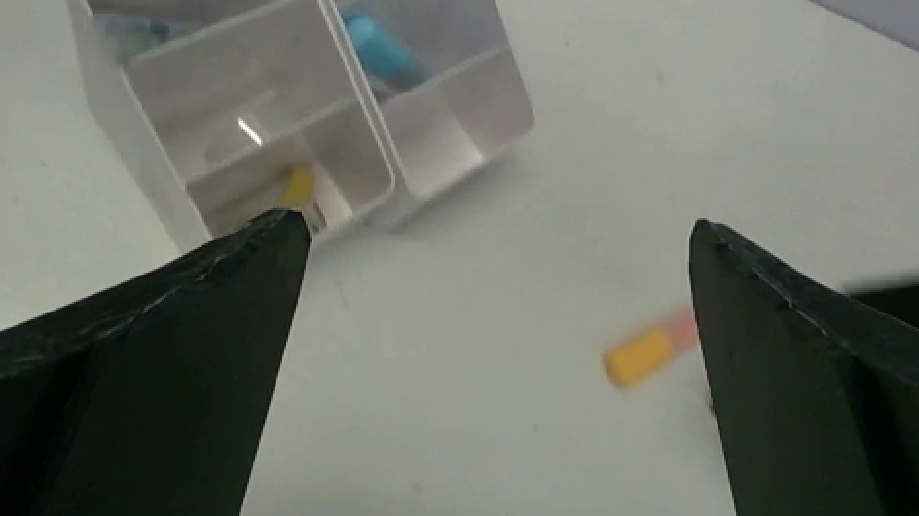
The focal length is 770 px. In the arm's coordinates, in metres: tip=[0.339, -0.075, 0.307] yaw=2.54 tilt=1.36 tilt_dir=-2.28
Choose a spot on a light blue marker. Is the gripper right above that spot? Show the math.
Light blue marker: at (380, 45)
Spot straight below the gripper: (248, 402)
Error right in the image: about 0.024 m
Error up in the image: about 0.165 m
Image right, in the arm's axes = (cos(yaw), sin(yaw)) = (cos(2.54), sin(2.54)) = (-0.824, 0.566)
Image up, in the arm's axes = (-sin(yaw), cos(yaw)) = (-0.566, -0.824)
Move = error right * image right + error up * image up = 0.024 * (-0.824, 0.566) + 0.165 * (-0.566, -0.824) = (-0.113, -0.122) m
Goal = tip + move = (0.339, -0.075) + (-0.113, -0.122) = (0.226, -0.197) m
Length of the move = sqrt((-0.113)^2 + (-0.122)^2) = 0.166 m
Lined up (within 0.02 m)? 0.166 >= 0.02, so no
